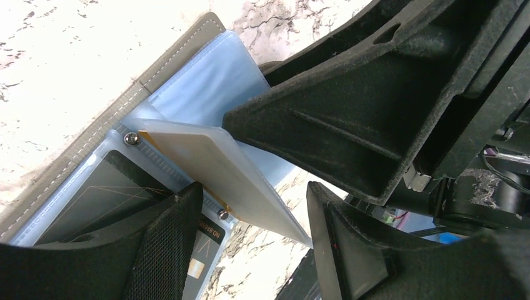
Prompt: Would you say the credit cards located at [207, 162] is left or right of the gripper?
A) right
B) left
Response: B) left

